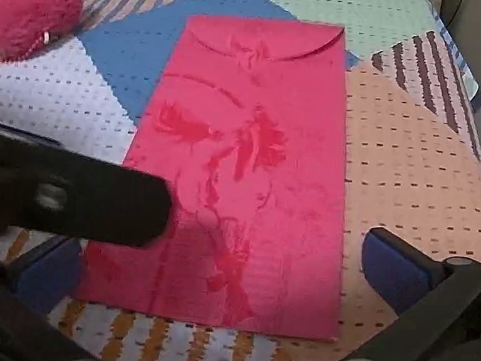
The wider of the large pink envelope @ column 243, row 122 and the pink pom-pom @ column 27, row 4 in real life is the large pink envelope.
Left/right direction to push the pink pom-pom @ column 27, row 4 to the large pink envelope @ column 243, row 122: right.
